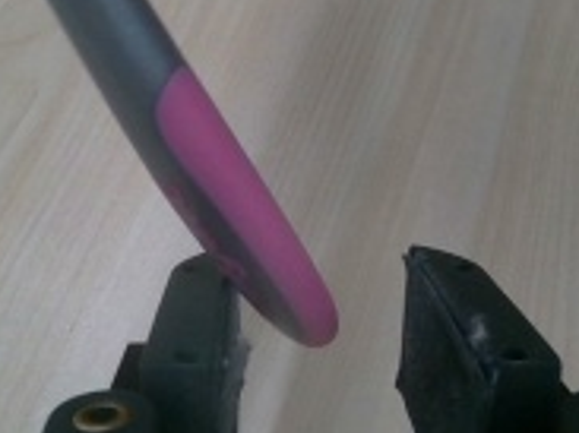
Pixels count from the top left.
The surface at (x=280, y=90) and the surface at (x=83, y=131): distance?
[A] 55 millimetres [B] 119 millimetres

[A]

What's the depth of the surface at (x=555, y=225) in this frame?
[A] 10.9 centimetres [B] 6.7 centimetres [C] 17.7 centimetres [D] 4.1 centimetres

[C]

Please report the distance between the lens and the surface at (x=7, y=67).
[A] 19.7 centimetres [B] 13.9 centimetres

[A]

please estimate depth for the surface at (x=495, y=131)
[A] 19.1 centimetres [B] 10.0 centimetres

[A]

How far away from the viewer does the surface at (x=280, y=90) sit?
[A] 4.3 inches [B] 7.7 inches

[B]

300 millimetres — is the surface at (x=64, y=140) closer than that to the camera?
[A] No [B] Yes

[B]

